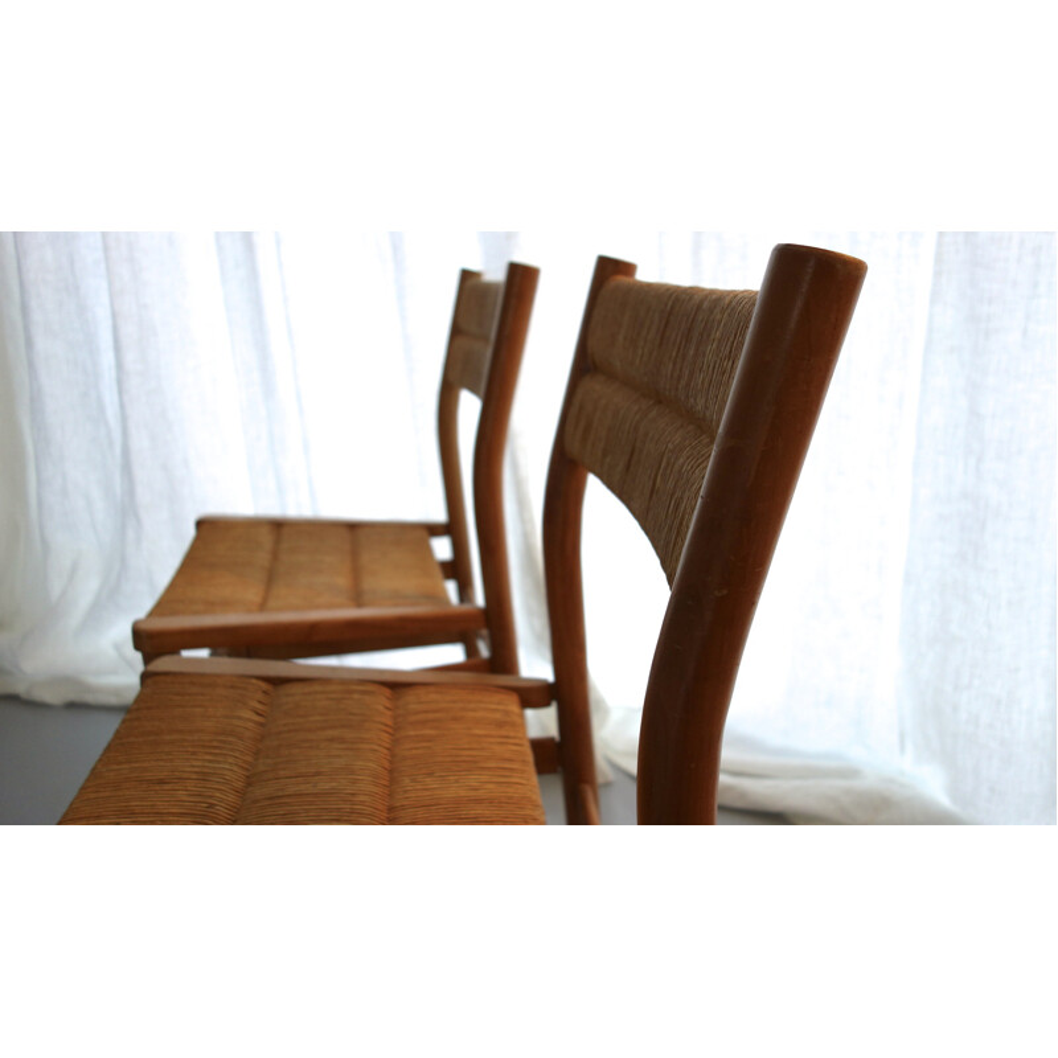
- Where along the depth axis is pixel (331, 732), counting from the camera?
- 1.36 m
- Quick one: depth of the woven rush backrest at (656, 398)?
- 1.20 m
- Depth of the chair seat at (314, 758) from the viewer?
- 1.32 m
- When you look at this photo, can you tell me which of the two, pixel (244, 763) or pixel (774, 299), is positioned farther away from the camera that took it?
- pixel (244, 763)
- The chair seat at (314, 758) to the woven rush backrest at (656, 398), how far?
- 0.43 m
